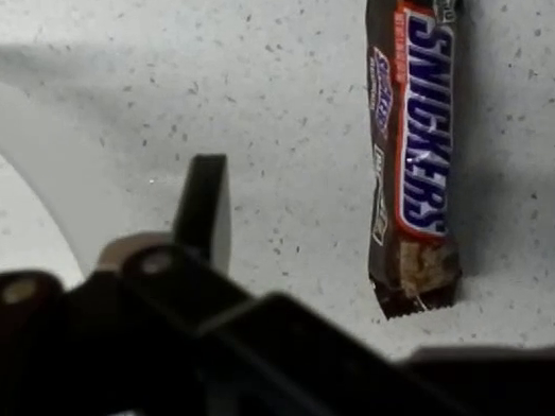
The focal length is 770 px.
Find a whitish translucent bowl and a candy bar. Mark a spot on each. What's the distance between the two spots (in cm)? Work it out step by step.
Whitish translucent bowl: at (2, 90), depth ≈ 25.0 cm
Candy bar: at (415, 133), depth ≈ 25.8 cm
Gap in the image plane ≈ 13.5 cm
Depth gap = 25.8 - 25.0 = 0.8 cm
Straight-line distance = √(gap in the image plane² + depth gap²) = √(13.5² + 0.8²) = 13.5 cm
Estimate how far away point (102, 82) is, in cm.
30.4
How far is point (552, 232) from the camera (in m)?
0.290
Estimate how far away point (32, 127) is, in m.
0.243
